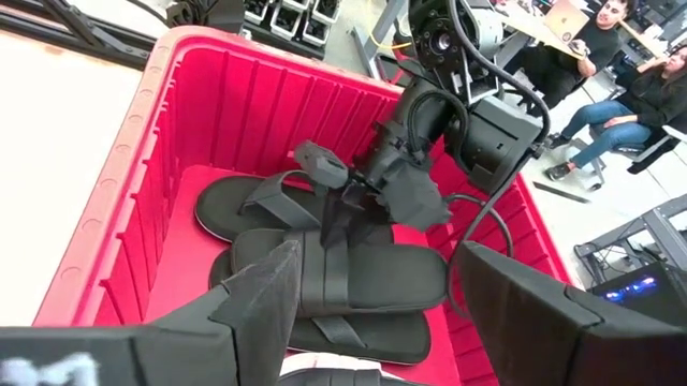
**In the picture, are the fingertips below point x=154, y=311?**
No

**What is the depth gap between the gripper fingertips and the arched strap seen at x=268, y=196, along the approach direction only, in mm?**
316 millimeters

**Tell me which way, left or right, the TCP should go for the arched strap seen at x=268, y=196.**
Left

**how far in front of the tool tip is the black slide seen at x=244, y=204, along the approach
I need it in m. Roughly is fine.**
0.33 meters

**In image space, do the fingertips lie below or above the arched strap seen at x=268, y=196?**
Below

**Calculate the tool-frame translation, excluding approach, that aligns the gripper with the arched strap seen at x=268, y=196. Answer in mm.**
Left: 108 millimeters and down: 100 millimeters

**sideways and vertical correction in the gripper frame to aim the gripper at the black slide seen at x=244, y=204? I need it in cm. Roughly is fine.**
Left: 14 centimeters and down: 11 centimeters

